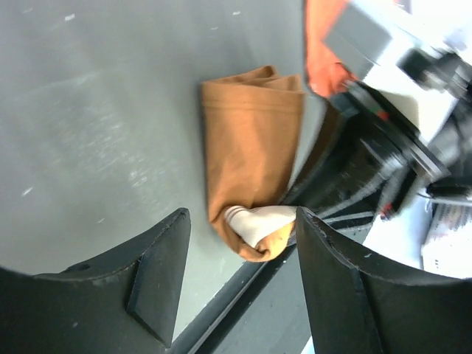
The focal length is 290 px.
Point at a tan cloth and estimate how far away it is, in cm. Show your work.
Location: (253, 107)
Edges: (251, 71), (261, 260)
Span in the image = √((261 − 251)² + (260 − 71)²) = 189 px
Actual span ≈ 14.8 cm
Distance = focal length × actual span / span in the image = 290 × 14.8 / 189 = 22.7 cm
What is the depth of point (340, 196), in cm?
19.4
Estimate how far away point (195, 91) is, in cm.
20.9
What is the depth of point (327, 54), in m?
0.329
